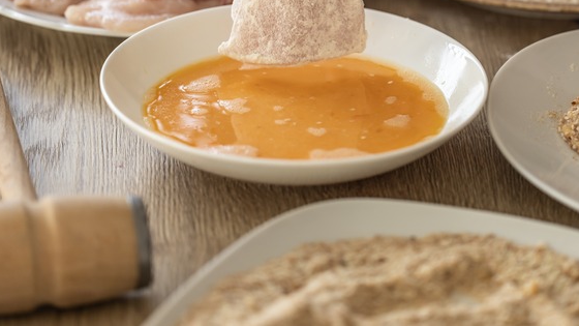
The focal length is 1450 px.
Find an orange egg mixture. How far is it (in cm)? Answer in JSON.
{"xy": [296, 109], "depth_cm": 77.8}
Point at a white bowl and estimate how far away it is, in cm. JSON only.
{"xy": [215, 28], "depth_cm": 84.7}
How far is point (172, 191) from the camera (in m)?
0.754
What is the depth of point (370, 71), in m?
0.829
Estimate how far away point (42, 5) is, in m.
0.923
